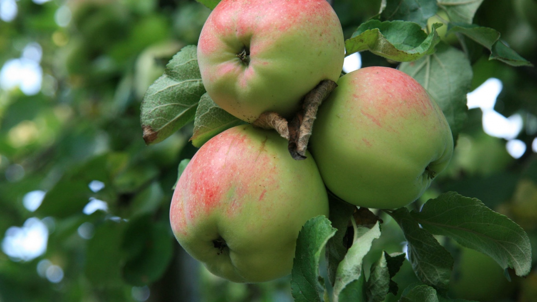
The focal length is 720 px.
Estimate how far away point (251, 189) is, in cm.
32.1
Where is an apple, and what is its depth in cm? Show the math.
Pixel: (246, 204)
Endpoints: (210, 271), (280, 137)
Span in the image = sqrt((280 - 210)**2 + (271 - 137)**2) = 151 px
Real span ~ 6.9 cm
Distance from the camera = focal length * real span / span in the image = 720 * 6.9 / 151 = 32.9 cm
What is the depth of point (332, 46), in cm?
32.8
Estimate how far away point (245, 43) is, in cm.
32.6
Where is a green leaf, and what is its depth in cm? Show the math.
Pixel: (478, 229)
Endpoints: (425, 203), (530, 256)
Span in the image = sqrt((530 - 425)**2 + (256 - 203)**2) = 118 px
Real span ~ 5.7 cm
Distance from the camera = focal length * real span / span in the image = 720 * 5.7 / 118 = 34.8 cm
